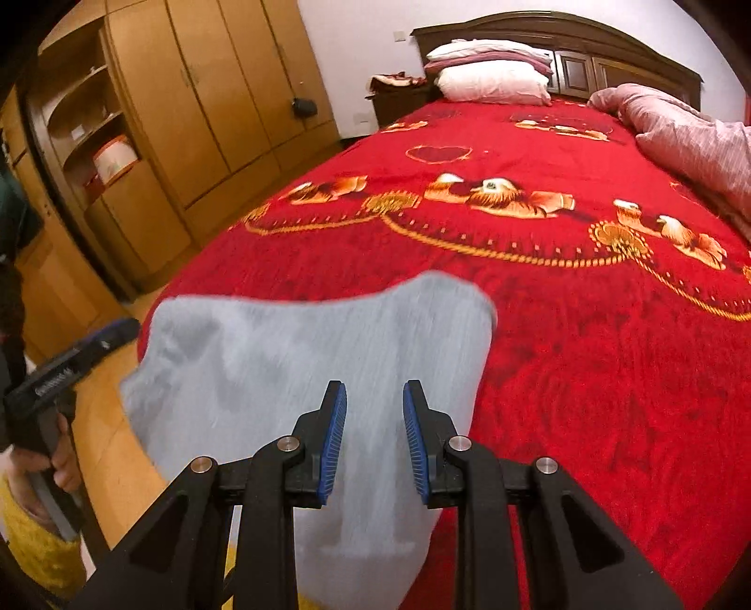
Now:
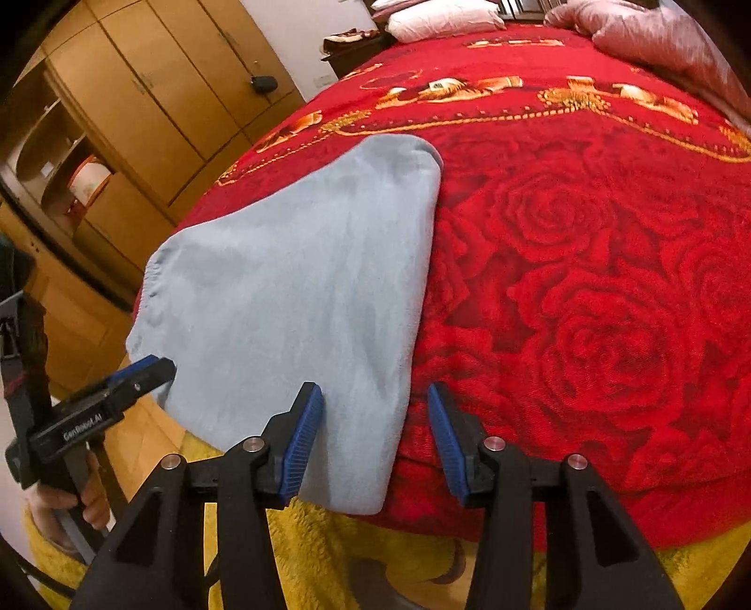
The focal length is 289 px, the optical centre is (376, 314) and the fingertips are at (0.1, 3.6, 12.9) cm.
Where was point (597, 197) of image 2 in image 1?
[620, 391]
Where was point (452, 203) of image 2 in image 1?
[498, 379]
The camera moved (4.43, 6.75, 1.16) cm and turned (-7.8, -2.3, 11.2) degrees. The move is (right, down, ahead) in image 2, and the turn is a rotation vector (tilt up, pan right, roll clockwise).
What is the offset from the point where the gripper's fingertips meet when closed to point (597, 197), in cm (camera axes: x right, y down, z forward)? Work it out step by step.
Same point in image 1: (620, 391)
Lens distortion: too large to triangulate
Depth: about 11.9 cm
Right of the camera: about 12.7 cm
Down from the camera: about -6.7 cm
From the fingertips = (right, down, depth) - fingertips = (12.7, -6.7, 11.9) - (0.1, 3.6, 12.9) = (12.6, -10.3, -1.0) cm
Between the fingers? no
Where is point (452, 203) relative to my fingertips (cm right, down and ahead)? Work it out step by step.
Same point in image 1: (498, 379)
Lens distortion: too large to triangulate
Depth: about 15.9 cm
Right of the camera: about 4.5 cm
Down from the camera: about -6.6 cm
From the fingertips = (right, down, depth) - fingertips = (4.5, -6.6, 15.9) - (0.1, 3.6, 12.9) = (4.4, -10.2, 3.0) cm
Between the fingers? no
